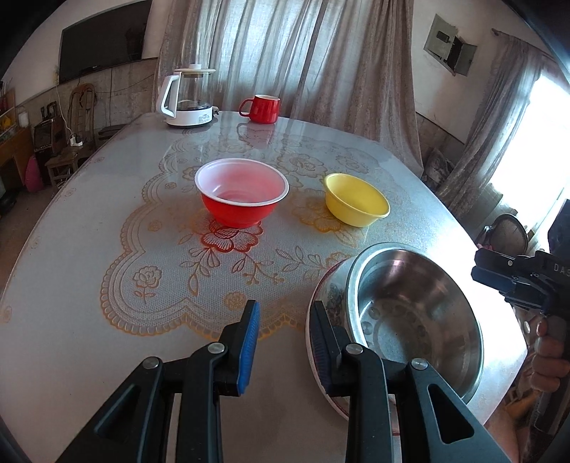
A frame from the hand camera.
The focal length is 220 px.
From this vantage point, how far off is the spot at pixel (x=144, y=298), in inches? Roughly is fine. 7 inches
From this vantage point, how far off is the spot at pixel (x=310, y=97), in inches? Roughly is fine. 58 inches
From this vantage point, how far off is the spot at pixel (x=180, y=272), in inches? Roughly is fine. 8 inches
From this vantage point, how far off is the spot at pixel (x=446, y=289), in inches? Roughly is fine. 8 inches
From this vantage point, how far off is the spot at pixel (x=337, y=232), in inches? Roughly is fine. 12 inches
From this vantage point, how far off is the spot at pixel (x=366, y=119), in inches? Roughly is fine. 57 inches
